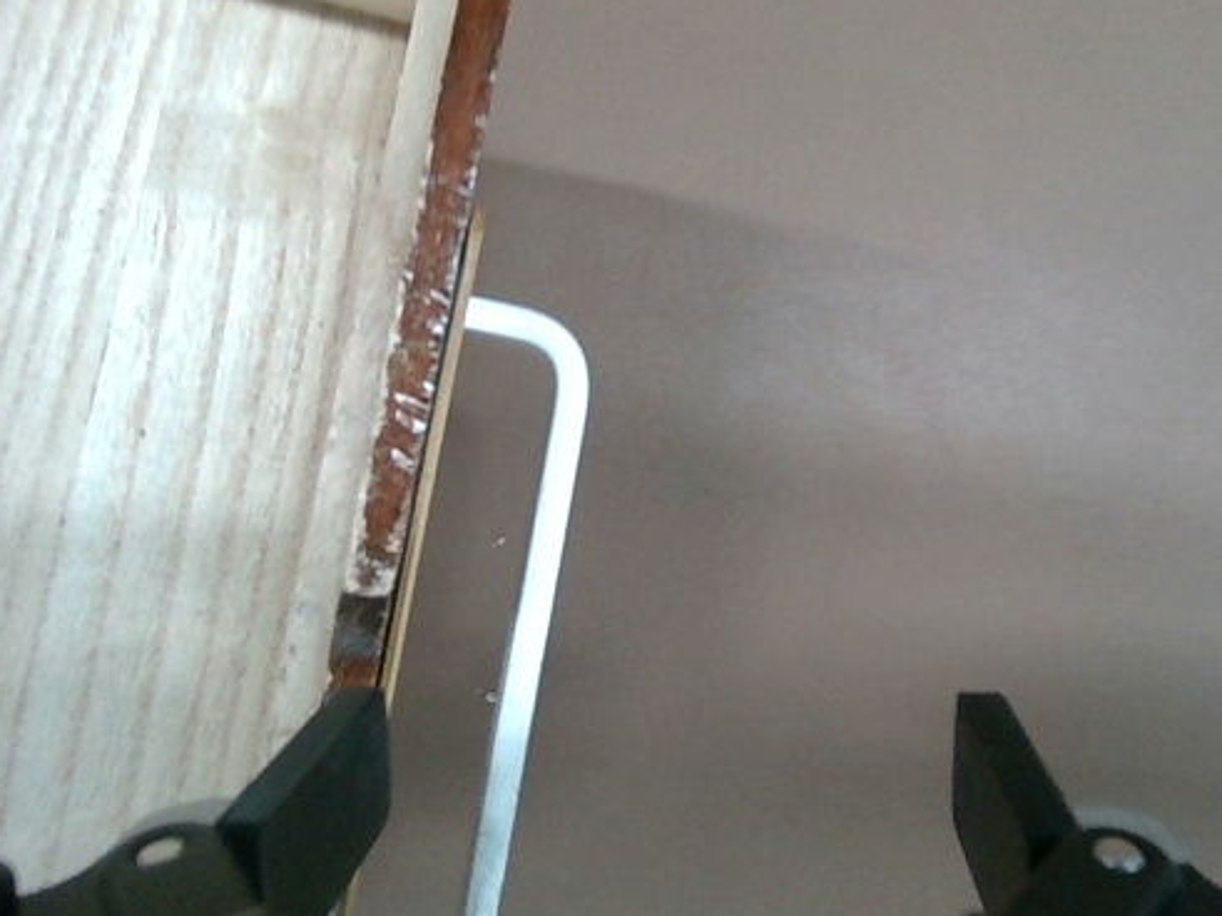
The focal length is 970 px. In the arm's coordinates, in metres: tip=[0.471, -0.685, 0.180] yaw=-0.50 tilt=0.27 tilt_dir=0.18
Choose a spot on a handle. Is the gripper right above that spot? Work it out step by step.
Handle: pixel (538, 593)
Spot straight below the gripper: (596, 592)
Offset right in the picture ~ -0.021 m
Offset up in the picture ~ 0.000 m
Picture right, in the arm's axes = (cos(yaw), sin(yaw)) = (cos(-0.50), sin(-0.50)) = (0.878, -0.479)
Picture up, in the arm's axes = (-sin(yaw), cos(yaw)) = (0.479, 0.878)
Move = offset right * picture right + offset up * picture up = -0.021 * (0.878, -0.479) + 0.000 * (0.479, 0.878) = (-0.018, 0.010) m
Goal = tip + move = (0.471, -0.685) + (-0.018, 0.010) = (0.453, -0.675) m
Length of the move = sqrt((-0.018)**2 + 0.010**2) = 0.021 m
Lined up (within 0.02 m)? 0.021 >= 0.02, so no
